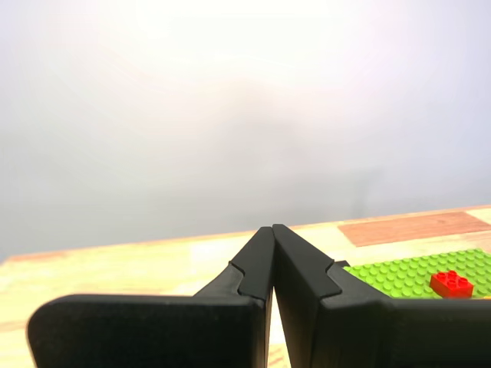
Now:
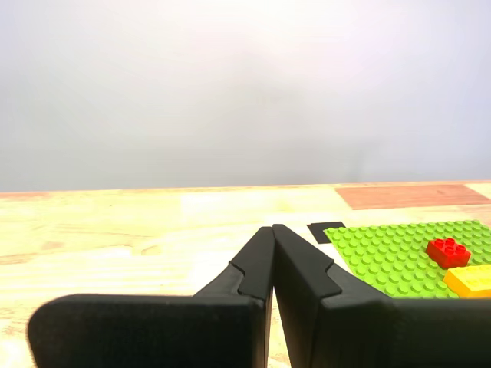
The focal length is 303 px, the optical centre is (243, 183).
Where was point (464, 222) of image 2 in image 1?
[466, 252]
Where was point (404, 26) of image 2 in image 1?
[389, 63]
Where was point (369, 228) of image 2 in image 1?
[373, 266]
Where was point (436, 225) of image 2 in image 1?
[439, 256]
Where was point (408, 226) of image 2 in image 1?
[411, 260]
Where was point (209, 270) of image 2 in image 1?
hidden
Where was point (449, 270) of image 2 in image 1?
hidden
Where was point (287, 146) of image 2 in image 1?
[290, 183]
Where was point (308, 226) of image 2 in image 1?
hidden
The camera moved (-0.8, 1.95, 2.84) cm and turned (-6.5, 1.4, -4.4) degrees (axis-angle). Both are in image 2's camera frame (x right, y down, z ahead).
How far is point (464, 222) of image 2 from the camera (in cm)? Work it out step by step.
Match in image 1: (466, 252)
Lens distortion: small
Without the rotation = (466, 252) rotated by (6.5, -1.4, 4.4) degrees = (446, 232)
Parallax in x = 446 − 464 = -18 px
Pixels from centre = 446 − 243 = 203 px
Depth = (focal length × move right − pixels from centre × move ahead) ÷ parallax = (303 × (-0.8) − 203 × 2.84) ÷ (-18) = (-242.4 − 576.52) ÷ (-18) = -818.92 ÷ (-18) = 45.5 cm
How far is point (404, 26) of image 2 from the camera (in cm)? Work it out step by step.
Match in image 1: (389, 63)
Lens distortion: small
Without the rotation = (389, 63) rotated by (6.5, -1.4, 4.4) degrees = (398, 35)
Parallax in y = 35 − 26 = 9 px, too small to triangulate
Estimated depth ≈ 96.2 cm
